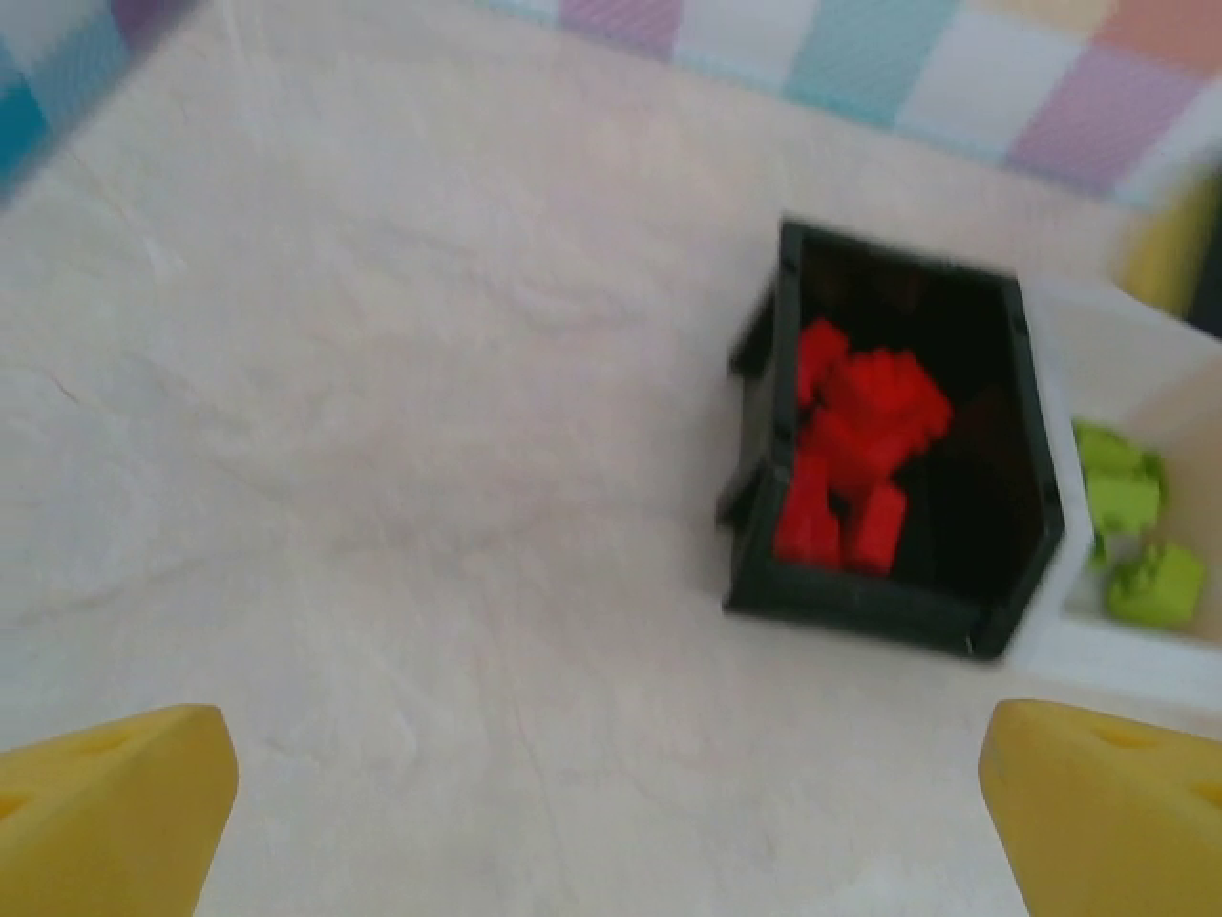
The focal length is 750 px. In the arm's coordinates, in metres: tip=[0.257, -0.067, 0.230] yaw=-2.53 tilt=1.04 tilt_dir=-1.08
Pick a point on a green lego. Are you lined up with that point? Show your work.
Green lego: pixel (1156, 587)
Spot straight below the gripper: (481, 873)
Offset right in the picture ≈ 0.291 m
Offset up in the picture ≈ 0.114 m
Picture right, in the arm's axes = (cos(yaw), sin(yaw)) = (cos(-2.53), sin(-2.53)) = (-0.819, -0.574)
Picture up, in the arm's axes = (-sin(yaw), cos(yaw)) = (0.574, -0.819)
Move = offset right × picture right + offset up × picture up = 0.291 × (-0.819, -0.574) + 0.114 × (0.574, -0.819) = (-0.173, -0.260) m
Goal = tip + move = (0.257, -0.067) + (-0.173, -0.260) = (0.084, -0.327) m
Distance to move = √((-0.173)² + (-0.260)²) = 0.312 m
Lined up (within 0.02 m)? 0.312 ≥ 0.02, so no
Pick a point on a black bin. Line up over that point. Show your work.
Black bin: pixel (982, 524)
Spot straight below the gripper: (481, 873)
Offset right in the picture ≈ 0.204 m
Offset up in the picture ≈ 0.134 m
Picture right, in the arm's axes = (cos(yaw), sin(yaw)) = (cos(-2.53), sin(-2.53)) = (-0.819, -0.574)
Picture up, in the arm's axes = (-sin(yaw), cos(yaw)) = (0.574, -0.819)
Move = offset right × picture right + offset up × picture up = 0.204 × (-0.819, -0.574) + 0.134 × (0.574, -0.819) = (-0.090, -0.227) m
Goal = tip + move = (0.257, -0.067) + (-0.090, -0.227) = (0.167, -0.294) m
Distance to move = √((-0.090)² + (-0.227)²) = 0.244 m
Lined up before the move (within 0.02 m)? 0.244 ≥ 0.02, so no
